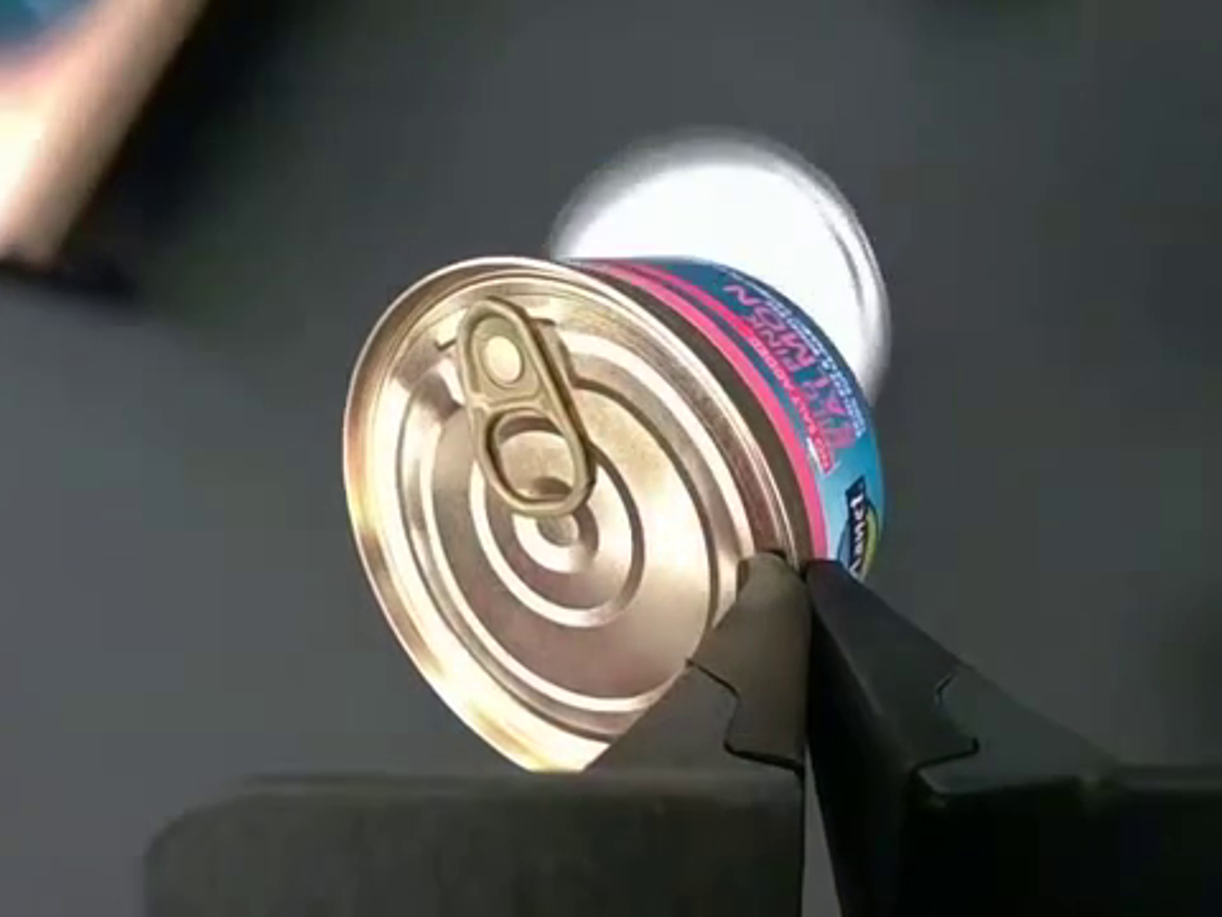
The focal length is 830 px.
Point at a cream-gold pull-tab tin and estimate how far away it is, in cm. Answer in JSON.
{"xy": [607, 419], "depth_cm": 10.8}
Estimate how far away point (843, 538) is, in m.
0.11
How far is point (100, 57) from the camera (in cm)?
21.3
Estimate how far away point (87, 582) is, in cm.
24.2
